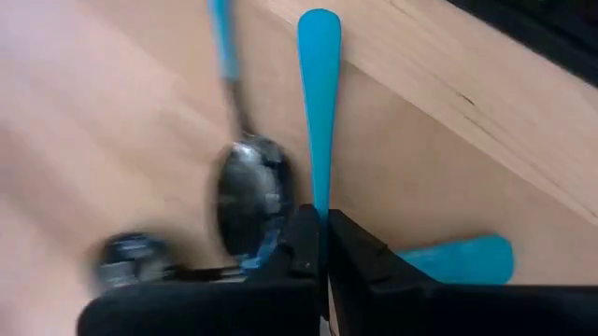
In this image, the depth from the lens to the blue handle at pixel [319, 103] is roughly 11.6 centimeters.
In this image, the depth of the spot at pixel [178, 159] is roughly 13.0 centimeters.
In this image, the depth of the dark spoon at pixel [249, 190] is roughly 11.9 centimeters.
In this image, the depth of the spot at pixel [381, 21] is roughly 12.3 centimeters.
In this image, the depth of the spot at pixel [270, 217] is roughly 11.6 centimeters.
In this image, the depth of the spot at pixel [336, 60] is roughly 11.9 centimeters.
